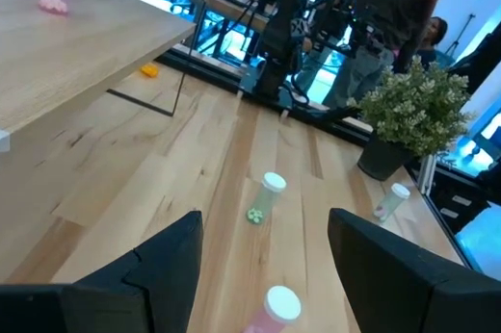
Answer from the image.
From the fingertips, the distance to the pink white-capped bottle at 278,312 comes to 136 mm.
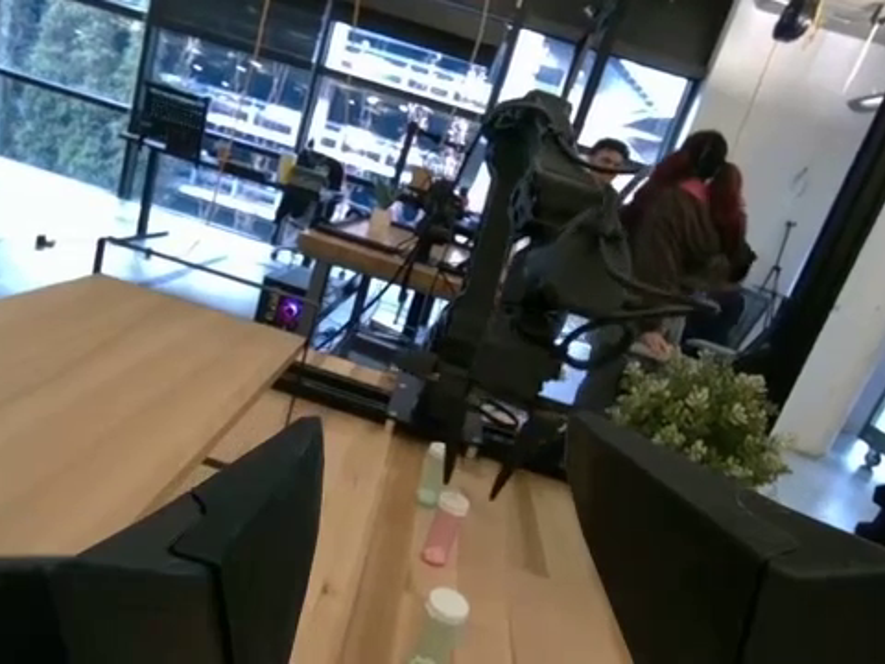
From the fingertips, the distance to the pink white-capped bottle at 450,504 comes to 420 mm.
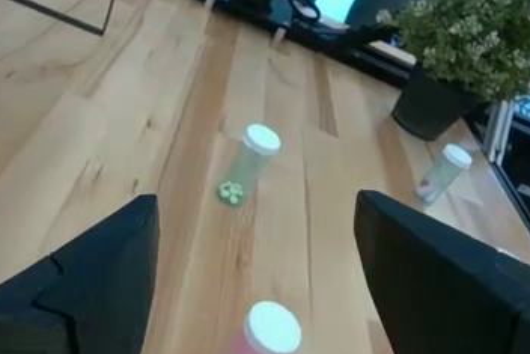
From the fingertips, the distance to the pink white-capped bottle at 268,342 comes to 133 mm.
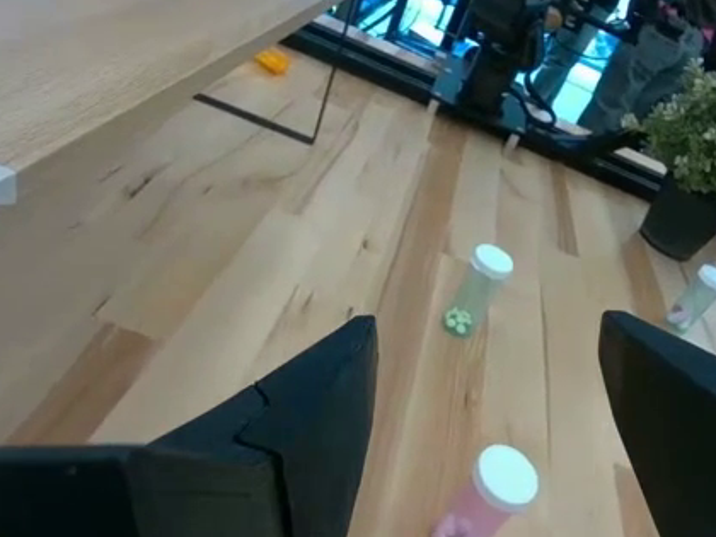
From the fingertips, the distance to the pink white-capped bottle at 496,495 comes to 135 mm.
